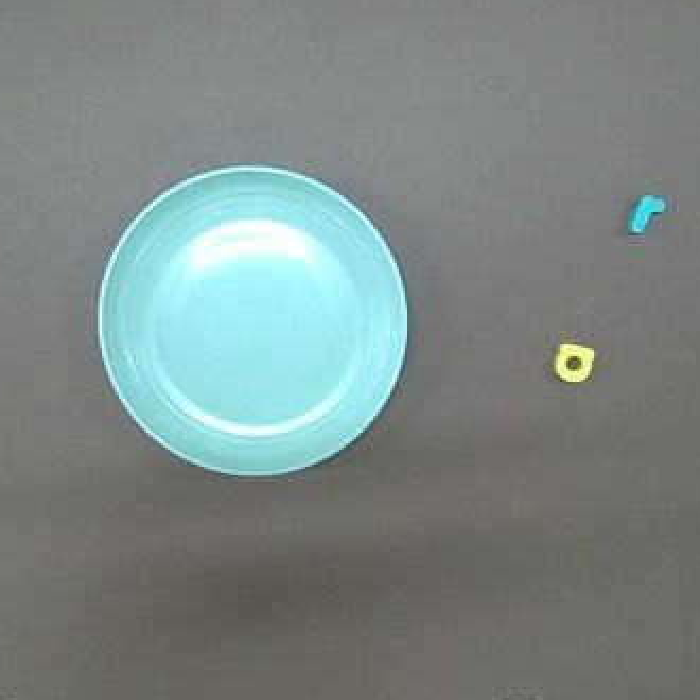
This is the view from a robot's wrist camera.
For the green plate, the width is 20cm.
